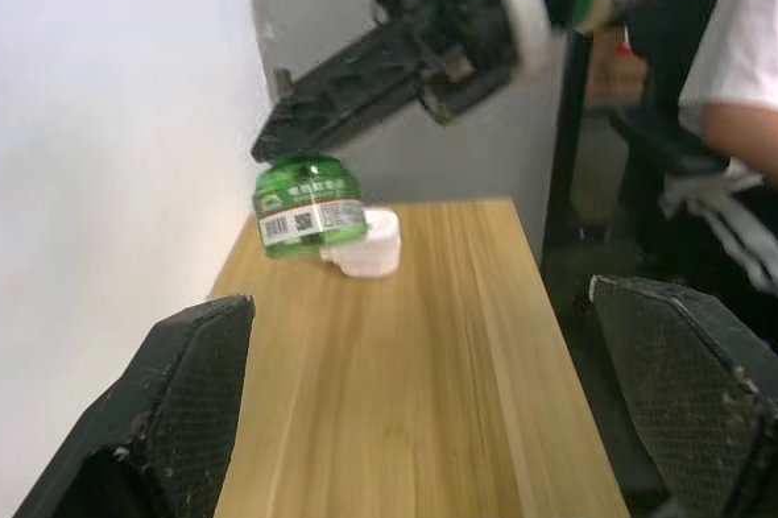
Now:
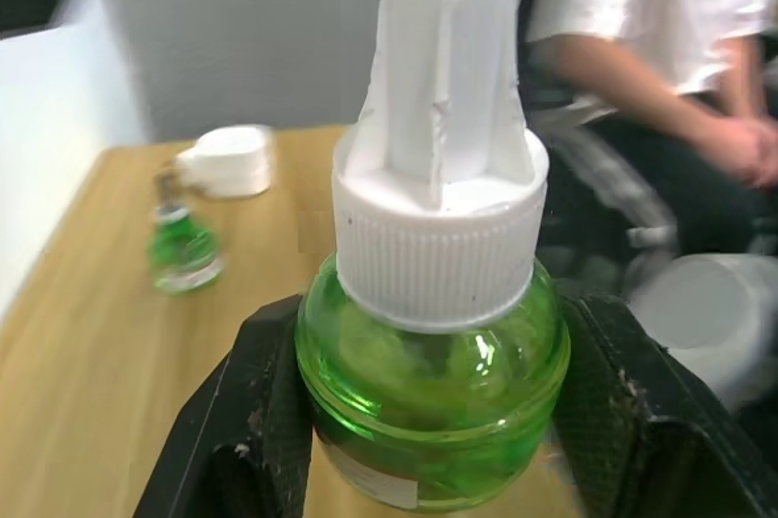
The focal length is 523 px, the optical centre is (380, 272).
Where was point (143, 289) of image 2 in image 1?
[280, 371]
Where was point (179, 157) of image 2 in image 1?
hidden
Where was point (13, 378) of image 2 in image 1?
hidden
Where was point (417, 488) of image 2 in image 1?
moved
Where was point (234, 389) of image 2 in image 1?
on the gripper
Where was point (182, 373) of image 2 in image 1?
[312, 469]
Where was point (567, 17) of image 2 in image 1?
[718, 84]
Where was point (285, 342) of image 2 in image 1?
on the gripper
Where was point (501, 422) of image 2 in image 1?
moved
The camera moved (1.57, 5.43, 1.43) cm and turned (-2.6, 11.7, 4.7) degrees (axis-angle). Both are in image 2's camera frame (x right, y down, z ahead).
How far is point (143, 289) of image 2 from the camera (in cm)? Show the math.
Same point in image 1: (280, 371)
Lens distortion: small
Corrected for the turn = (280, 371) rotated by (2.6, -11.7, -4.7) degrees = (173, 365)
Parallax in y = 365 - 289 = 76 px
Pixels from centre = 365 - 272 = 93 px
Depth = (focal length * move down - pixels from centre * move ahead) / parallax = (523 * 5.43 - 93 * 1.43) / 76 = (2839.89 - 132.99) / 76 = 2706.9 / 76 = 35.6 cm
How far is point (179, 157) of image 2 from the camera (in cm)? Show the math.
Same point in image 1: hidden, so can't triangulate
Depth by eye ~ 45.8 cm
